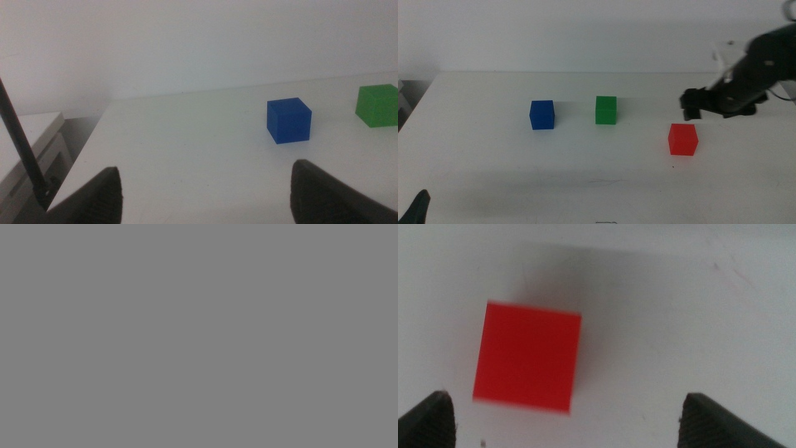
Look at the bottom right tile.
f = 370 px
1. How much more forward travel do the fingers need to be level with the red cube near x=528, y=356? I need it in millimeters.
70 mm
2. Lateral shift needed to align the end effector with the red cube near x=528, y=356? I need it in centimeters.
left by 1.6 cm
